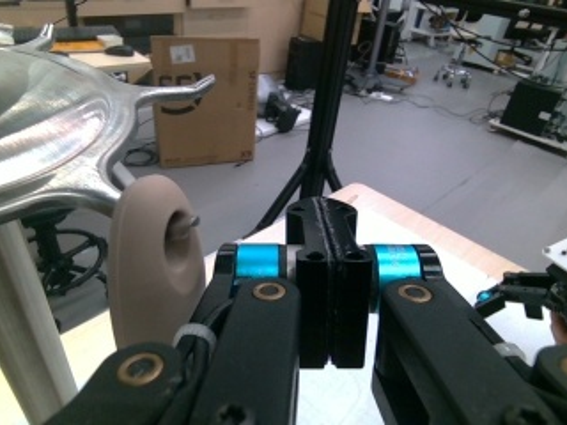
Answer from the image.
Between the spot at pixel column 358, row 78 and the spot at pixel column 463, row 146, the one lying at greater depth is the spot at pixel column 358, row 78.
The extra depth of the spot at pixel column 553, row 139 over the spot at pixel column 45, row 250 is 6 feet.
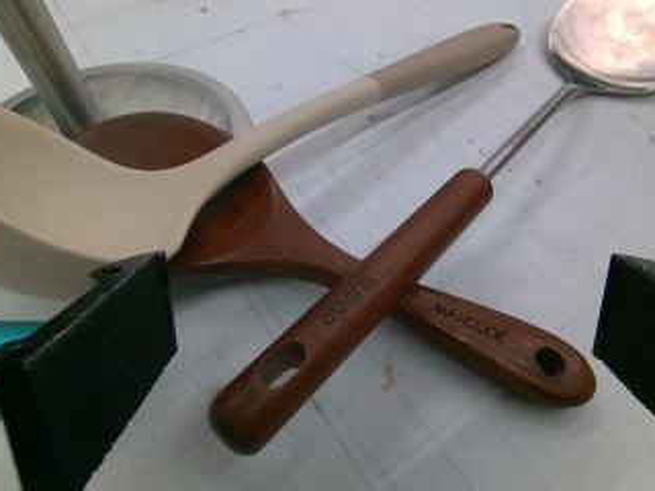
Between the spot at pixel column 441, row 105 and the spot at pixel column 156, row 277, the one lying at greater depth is the spot at pixel column 441, row 105.
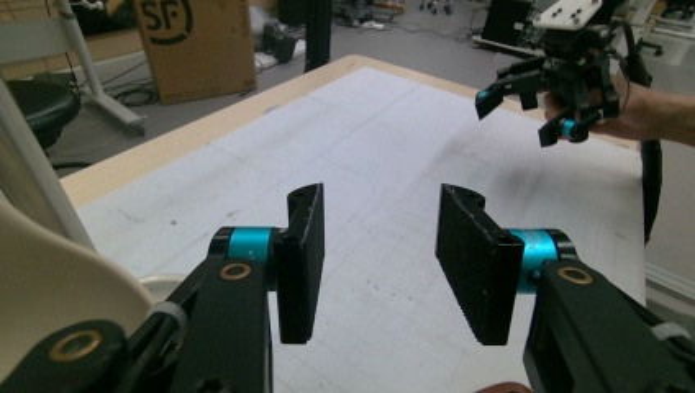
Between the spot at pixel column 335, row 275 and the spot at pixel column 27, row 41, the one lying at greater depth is the spot at pixel column 27, row 41.
